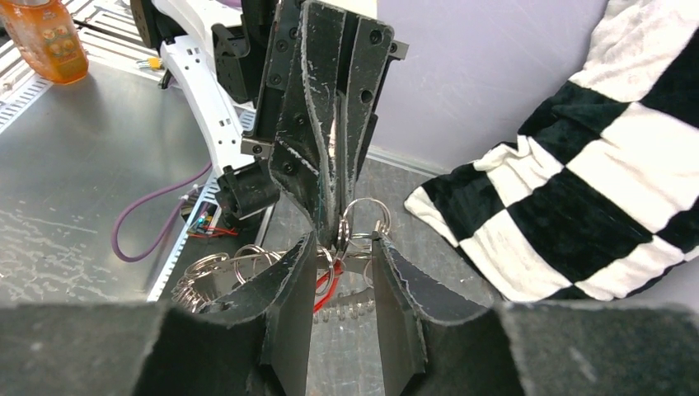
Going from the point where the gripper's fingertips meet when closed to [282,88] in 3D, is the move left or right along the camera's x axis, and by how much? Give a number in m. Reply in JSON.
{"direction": "left", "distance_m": 0.037}

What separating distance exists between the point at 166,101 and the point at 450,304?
78.4 cm

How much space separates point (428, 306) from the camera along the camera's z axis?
7.3cm

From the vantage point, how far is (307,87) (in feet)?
0.61

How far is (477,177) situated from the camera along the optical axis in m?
0.70

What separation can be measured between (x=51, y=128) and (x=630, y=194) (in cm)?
94.4

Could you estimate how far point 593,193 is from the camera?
53.5 centimetres

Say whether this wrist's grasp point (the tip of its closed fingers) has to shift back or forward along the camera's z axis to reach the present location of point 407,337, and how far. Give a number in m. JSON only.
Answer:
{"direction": "back", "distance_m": 0.090}

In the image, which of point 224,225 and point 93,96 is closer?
point 224,225

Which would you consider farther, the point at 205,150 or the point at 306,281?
the point at 205,150

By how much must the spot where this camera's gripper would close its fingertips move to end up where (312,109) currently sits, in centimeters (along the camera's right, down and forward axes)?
(-1.6, -6.2, 3.1)

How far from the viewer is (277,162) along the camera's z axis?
0.688ft

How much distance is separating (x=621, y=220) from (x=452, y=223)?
0.897 ft

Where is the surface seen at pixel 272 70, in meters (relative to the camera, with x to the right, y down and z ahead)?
(-0.042, -0.072, 0.200)

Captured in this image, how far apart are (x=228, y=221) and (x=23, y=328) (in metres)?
0.58

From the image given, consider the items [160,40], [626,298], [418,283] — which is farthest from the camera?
[626,298]

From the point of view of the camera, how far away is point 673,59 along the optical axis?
46.9cm

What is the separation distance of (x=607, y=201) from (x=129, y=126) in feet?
2.69

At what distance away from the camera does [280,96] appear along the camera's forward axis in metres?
0.21

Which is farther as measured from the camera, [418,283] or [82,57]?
[82,57]

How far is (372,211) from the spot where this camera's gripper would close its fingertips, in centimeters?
56.1

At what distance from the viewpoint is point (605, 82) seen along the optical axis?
543mm

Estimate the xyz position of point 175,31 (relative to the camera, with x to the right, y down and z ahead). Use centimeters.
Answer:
(-22.7, -22.0, 46.5)

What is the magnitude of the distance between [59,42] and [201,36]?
436 mm

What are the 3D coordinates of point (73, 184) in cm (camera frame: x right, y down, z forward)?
(-44.6, -2.4, 57.5)

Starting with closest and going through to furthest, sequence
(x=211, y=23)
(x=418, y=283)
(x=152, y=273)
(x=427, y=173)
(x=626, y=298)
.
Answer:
(x=418, y=283) < (x=211, y=23) < (x=152, y=273) < (x=626, y=298) < (x=427, y=173)

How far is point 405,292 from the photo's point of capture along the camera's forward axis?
8.4 cm
